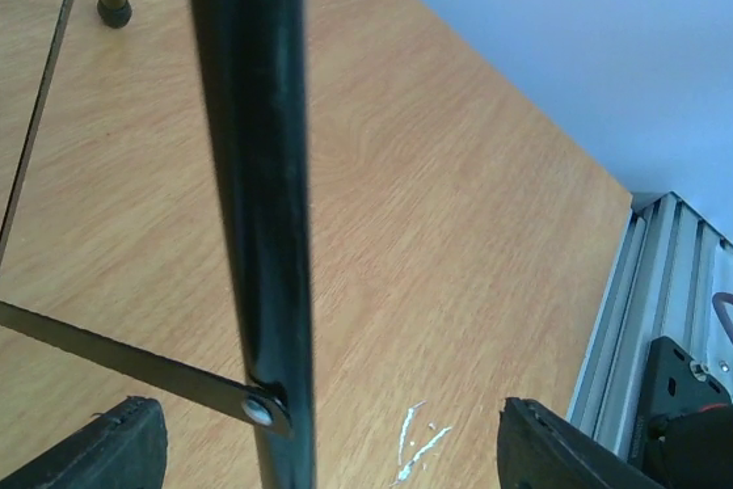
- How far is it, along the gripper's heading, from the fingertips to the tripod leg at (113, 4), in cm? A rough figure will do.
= 26
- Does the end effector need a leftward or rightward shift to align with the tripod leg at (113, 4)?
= left
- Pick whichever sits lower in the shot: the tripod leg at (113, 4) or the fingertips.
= the fingertips
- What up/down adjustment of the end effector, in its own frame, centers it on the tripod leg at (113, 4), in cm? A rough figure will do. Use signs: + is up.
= 7
